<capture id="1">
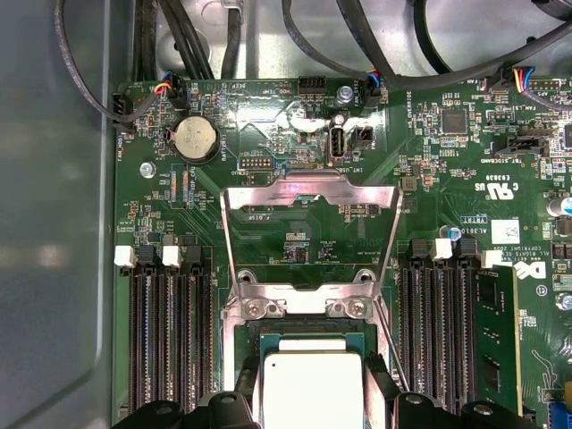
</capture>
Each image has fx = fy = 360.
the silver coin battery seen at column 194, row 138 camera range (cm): 16
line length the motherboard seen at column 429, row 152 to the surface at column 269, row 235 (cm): 9
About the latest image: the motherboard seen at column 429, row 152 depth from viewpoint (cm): 17
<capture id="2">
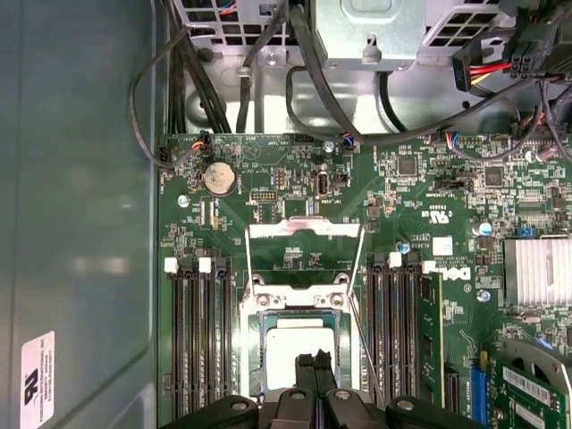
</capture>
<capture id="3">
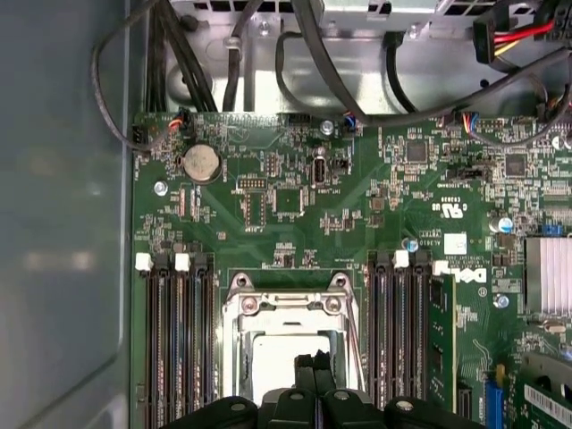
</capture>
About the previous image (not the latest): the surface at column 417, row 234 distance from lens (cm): 23
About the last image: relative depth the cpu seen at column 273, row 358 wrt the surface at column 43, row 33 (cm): 6
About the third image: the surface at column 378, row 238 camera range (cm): 20
